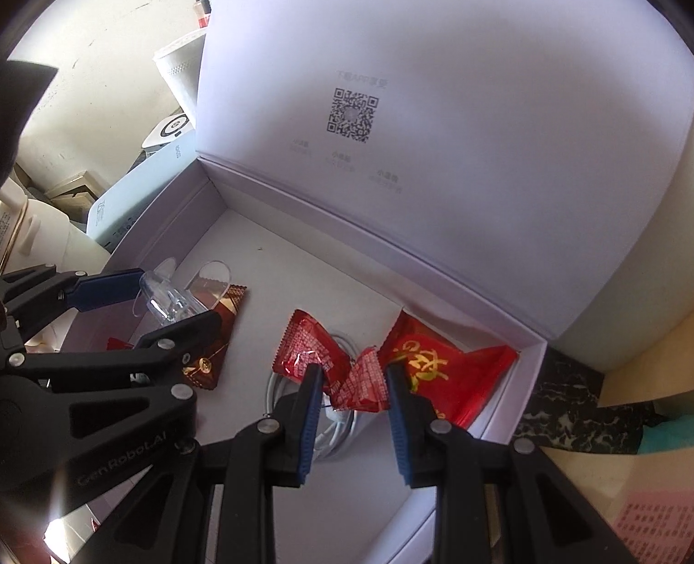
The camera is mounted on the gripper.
Prompt: Would you say the wrapped sweet at (326, 362) lies more than 7 cm from where the camera is?
Response: yep

Prompt: Quick one: depth of point (425, 523)? I need it in centimetres. Roughly is fine. Leave out the unit.
Response: 8

Prompt: I'd like the distance from the camera to point (476, 280). I need it in centimetres. Roughly is fine. Leave out the unit.
Response: 10

Prompt: Distance of point (135, 305) from the lens? I need it in centimetres. Roughly is fine. Leave out the unit.
Response: 15

Prompt: Depth reading at point (339, 446)? I need it in centimetres. Roughly is fine. Leave out the unit.
Response: 12

Prompt: What depth would a depth sensor at the camera report for point (425, 71)? I need it in centimetres. Roughly is fine. Leave out the unit.
Response: 7

